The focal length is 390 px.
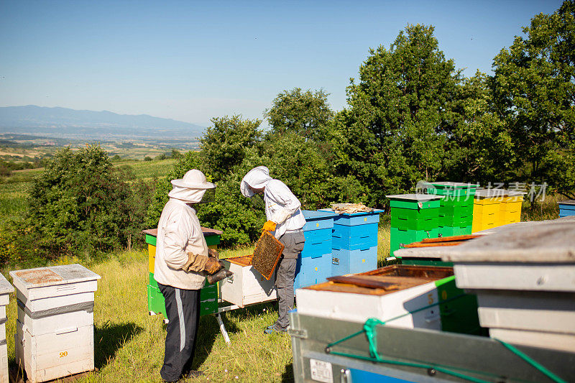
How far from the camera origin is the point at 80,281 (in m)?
3.89

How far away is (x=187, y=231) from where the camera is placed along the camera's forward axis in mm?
3984

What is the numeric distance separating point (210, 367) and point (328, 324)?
2.77 meters

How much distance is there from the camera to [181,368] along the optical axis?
3.97 metres

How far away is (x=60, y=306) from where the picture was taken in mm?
3818

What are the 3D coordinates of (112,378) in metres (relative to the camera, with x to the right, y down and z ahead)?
(-1.88, 2.01, 4.15)

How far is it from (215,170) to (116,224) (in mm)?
4699

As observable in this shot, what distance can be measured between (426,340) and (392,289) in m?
0.38

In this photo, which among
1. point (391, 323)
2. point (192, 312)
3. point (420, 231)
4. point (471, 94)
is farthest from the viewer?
point (471, 94)

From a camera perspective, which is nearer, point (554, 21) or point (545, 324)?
point (545, 324)

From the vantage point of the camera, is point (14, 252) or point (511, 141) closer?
point (14, 252)

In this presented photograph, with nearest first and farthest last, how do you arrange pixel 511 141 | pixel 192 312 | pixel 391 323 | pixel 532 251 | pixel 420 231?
pixel 532 251 < pixel 391 323 < pixel 192 312 < pixel 420 231 < pixel 511 141

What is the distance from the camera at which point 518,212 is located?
984 centimetres

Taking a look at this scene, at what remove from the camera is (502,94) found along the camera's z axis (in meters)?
15.3

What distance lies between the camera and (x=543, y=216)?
48.5 feet

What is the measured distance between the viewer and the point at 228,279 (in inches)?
206

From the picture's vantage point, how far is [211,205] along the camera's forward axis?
13.4 meters

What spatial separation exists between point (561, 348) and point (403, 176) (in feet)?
54.8

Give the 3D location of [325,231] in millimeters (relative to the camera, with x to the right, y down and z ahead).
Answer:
(591, 630, 6055)

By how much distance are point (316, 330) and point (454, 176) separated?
17934 millimetres

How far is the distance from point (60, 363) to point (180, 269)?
152cm

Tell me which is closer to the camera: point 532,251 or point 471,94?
point 532,251

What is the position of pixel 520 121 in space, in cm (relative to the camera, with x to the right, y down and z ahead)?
(884, -268, 1470)
